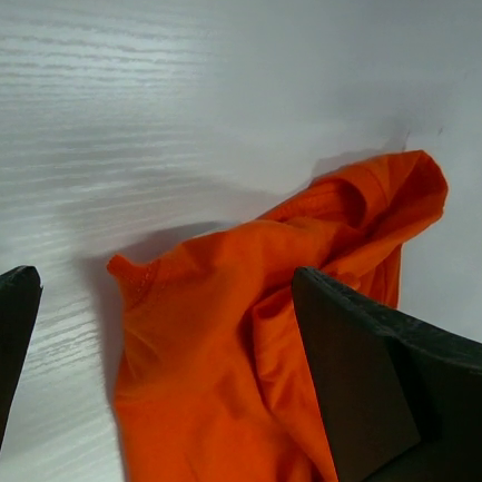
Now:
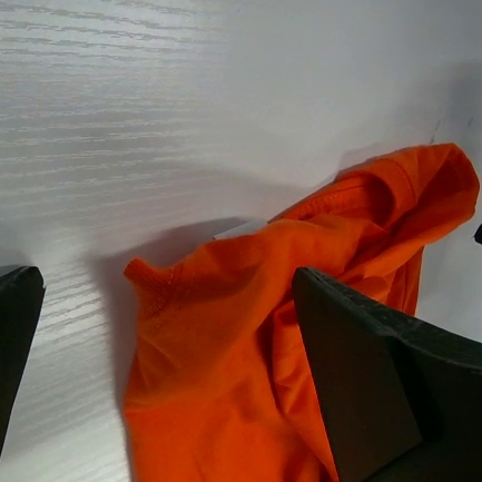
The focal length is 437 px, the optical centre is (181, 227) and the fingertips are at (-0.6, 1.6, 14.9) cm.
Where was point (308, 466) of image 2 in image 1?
[299, 465]
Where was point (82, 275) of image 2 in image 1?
[69, 273]
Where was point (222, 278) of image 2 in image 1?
[199, 274]
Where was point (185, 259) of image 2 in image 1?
[162, 256]
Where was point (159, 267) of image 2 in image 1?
[138, 262]
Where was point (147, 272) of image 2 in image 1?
[127, 266]
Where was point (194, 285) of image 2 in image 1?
[171, 279]
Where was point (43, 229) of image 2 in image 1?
[31, 232]
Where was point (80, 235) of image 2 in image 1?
[67, 237]
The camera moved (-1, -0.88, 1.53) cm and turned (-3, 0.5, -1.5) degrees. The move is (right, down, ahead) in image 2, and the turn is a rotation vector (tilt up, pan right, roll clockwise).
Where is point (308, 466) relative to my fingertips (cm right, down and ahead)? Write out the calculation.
In image 1: (299, 465)
Lens distortion: small
Corrected for the turn = (299, 465) rotated by (3, -0.5, 1.5) degrees = (286, 438)
Disparity in y = 438 - 466 = -28 px
Pixels from centre = 438 - 227 = 211 px
Depth = (focal length * move down - pixels from centre * move ahead) / disparity = (437 * (-0.88) - 211 * 1.53) / (-28) = (-384.56 - 322.83) / (-28) = -707.39 / (-28) = 25.3 cm
Right of the camera ≈ 7.5 cm
Down from the camera ≈ 14.0 cm
From the fingertips = (right, down, depth) - fingertips = (7.5, 14.0, 25.3) - (-0.6, 1.6, 14.9) = (8.1, 12.4, 10.4) cm
Between the fingers? no
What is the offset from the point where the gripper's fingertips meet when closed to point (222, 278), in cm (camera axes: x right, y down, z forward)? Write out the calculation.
In image 1: (199, 274)
Lens distortion: small
Corrected for the turn = (199, 274) rotated by (3, -0.5, 1.5) degrees = (194, 251)
Disparity in x = 194 - 222 = -28 px
Pixels from centre = 194 - 181 = 13 px
Depth = (focal length * move right - pixels from centre * move ahead) / disparity = (437 * (-1) - 13 * 1.53) / (-28) = (-437 - 19.89) / (-28) = -456.89 / (-28) = 16.3 cm
Right of the camera = (x - centre x) * depth / focal length = (222 - 181) * 16.3 / 437 = 1.5 cm
Down from the camera = (y - centre y) * depth / focal length = (278 - 227) * 16.3 / 437 = 1.9 cm
From the fingertips = (right, down, depth) - fingertips = (1.5, 1.9, 16.3) - (-0.6, 1.6, 14.9) = (2.1, 0.3, 1.4) cm
Between the fingers? maybe
